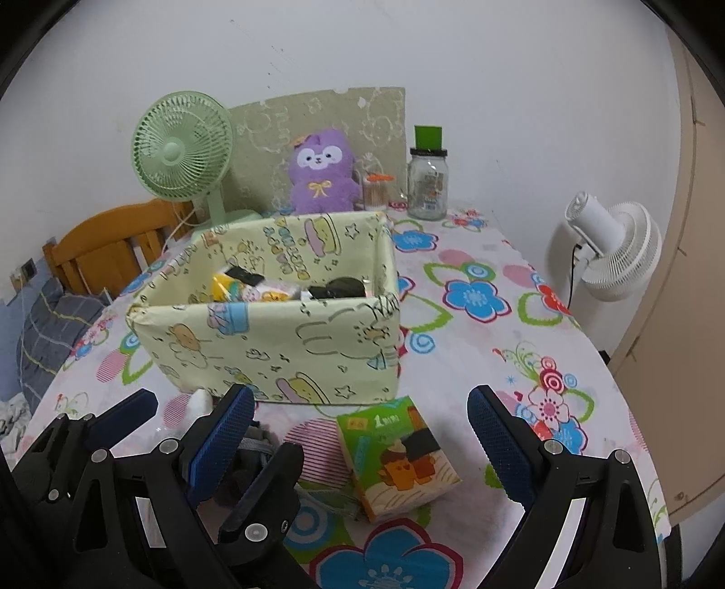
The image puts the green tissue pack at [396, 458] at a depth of 14.1 cm.
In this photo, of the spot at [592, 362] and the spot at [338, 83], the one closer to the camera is the spot at [592, 362].
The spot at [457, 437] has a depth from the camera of 17.4 cm.
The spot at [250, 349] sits 16.3 cm from the camera.
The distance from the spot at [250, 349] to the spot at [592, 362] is 30.8 cm.
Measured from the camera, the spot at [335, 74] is 44.5 cm away.
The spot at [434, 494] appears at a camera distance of 12.5 cm.
